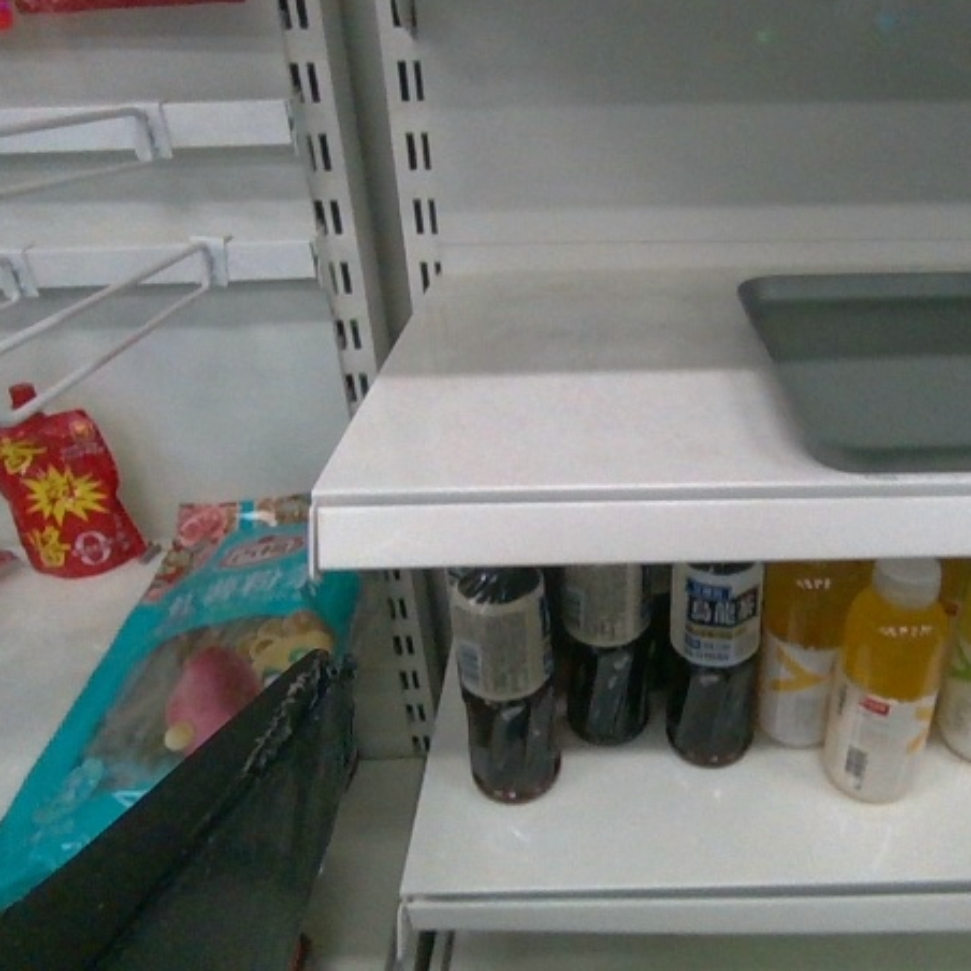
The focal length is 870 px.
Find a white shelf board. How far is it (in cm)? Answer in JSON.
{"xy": [551, 417], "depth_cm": 47.1}
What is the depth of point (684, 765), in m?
0.638
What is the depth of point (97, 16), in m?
0.591
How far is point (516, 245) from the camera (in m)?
0.692
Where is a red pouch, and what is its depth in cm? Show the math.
Position in the image: (50, 465)
Edge pixels: (26, 420), (101, 570)
Size in the image = √((101 - 26)² + (570 - 420)²) = 168 px
Real size ≈ 14.4 cm
Depth = focal length · real size / size in the image = 870 · 14.4 / 168 = 74.6 cm
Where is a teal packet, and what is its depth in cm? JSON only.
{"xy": [233, 611], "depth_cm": 63.9}
